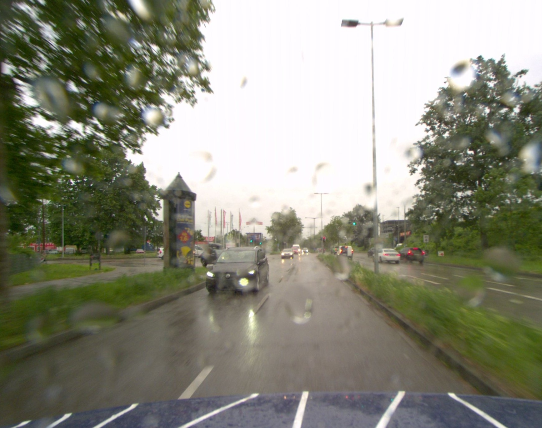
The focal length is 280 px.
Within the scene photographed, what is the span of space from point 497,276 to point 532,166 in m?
18.1

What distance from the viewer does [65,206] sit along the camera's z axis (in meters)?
57.2

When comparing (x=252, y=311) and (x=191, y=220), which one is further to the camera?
(x=191, y=220)

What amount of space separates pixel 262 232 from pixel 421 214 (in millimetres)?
44162

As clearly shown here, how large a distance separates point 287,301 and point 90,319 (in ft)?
16.0

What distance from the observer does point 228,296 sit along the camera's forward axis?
378 inches

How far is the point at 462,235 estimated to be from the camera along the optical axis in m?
41.6

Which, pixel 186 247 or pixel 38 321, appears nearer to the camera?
pixel 38 321

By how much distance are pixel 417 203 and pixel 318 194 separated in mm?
16069

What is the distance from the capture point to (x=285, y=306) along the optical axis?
25.3 ft

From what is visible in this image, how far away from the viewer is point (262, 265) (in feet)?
35.6

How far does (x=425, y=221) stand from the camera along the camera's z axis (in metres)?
35.0

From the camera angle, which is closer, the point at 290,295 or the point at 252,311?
the point at 252,311

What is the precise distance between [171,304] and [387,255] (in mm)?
21533

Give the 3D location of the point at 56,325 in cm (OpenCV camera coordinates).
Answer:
(-409, 218, 583)

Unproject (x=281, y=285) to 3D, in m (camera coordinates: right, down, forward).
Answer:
(0.52, 3.16, 12.27)

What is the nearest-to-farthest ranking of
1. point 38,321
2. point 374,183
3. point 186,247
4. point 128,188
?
1. point 38,321
2. point 374,183
3. point 186,247
4. point 128,188

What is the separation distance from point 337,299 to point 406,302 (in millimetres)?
3316

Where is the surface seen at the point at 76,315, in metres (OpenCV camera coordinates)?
(-3.77, 2.02, 5.91)

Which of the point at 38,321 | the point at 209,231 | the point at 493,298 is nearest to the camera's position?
the point at 38,321

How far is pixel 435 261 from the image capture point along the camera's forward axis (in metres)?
27.2

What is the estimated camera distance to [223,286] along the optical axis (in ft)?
31.1

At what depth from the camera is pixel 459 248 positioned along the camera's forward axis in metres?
36.6
